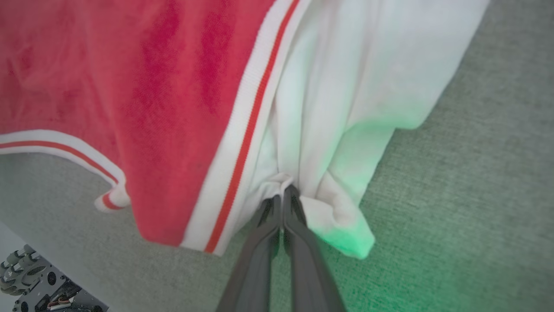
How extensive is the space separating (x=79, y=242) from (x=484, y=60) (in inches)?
8.60

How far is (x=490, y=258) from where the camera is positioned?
2.98 inches

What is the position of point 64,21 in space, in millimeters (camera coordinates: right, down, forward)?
(-125, -79, 120)

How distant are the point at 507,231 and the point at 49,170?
233mm

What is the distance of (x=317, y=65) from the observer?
3.34 inches

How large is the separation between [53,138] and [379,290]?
0.19 metres

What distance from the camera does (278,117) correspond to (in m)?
0.09

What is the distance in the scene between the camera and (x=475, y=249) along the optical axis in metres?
0.08

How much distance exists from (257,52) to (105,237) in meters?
0.13

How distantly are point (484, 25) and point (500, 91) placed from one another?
0.03 metres

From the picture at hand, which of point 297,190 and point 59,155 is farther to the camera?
point 59,155

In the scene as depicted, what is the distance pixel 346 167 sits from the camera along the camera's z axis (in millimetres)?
85

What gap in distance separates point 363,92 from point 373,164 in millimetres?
28

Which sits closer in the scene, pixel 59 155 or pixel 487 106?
pixel 487 106

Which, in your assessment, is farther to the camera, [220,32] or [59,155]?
[59,155]

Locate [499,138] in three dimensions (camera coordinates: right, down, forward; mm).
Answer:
(82, -6, 76)

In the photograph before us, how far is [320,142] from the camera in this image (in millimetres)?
84

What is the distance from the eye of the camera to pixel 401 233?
83mm

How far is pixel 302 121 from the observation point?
0.288 feet

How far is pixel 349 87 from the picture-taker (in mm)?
82

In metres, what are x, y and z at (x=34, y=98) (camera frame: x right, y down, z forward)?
(-0.150, -0.035, 0.126)
